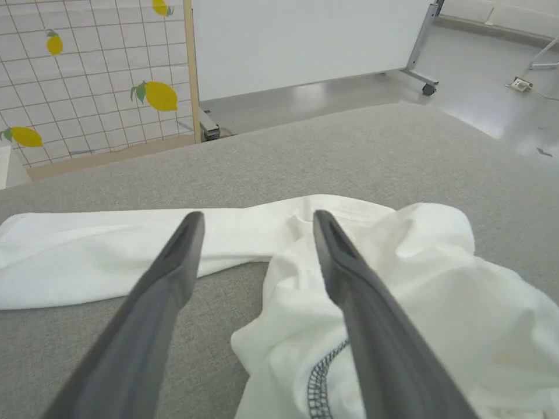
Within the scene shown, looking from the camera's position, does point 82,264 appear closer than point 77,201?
Yes

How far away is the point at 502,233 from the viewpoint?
0.302 meters

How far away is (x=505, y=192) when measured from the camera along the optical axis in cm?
35.9

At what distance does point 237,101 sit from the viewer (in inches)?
46.39

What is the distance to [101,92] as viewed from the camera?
25.38 inches

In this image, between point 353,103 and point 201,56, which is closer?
point 201,56

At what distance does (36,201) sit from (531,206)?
0.530 metres

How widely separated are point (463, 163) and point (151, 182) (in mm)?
385

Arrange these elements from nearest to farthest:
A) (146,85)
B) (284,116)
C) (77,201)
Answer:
(77,201) → (146,85) → (284,116)

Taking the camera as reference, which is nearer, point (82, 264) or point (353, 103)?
point (82, 264)

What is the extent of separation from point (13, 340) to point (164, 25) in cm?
70.7

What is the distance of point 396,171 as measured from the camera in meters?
0.350

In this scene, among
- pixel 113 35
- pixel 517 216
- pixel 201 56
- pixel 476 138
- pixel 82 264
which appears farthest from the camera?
pixel 201 56

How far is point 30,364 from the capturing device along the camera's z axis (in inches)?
5.96

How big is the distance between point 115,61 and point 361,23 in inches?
38.63

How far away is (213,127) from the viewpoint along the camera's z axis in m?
0.907

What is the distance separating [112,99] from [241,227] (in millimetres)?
651

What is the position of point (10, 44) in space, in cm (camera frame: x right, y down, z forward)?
(-53.8, -33.3, 49.0)

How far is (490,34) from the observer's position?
2672 millimetres

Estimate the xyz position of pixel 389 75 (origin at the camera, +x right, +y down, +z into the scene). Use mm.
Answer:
(598, -735, 1610)

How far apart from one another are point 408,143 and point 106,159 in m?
0.760

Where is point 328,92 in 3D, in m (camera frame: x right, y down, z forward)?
(0.234, -0.569, 1.399)

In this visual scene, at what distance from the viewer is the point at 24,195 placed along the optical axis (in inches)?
9.88
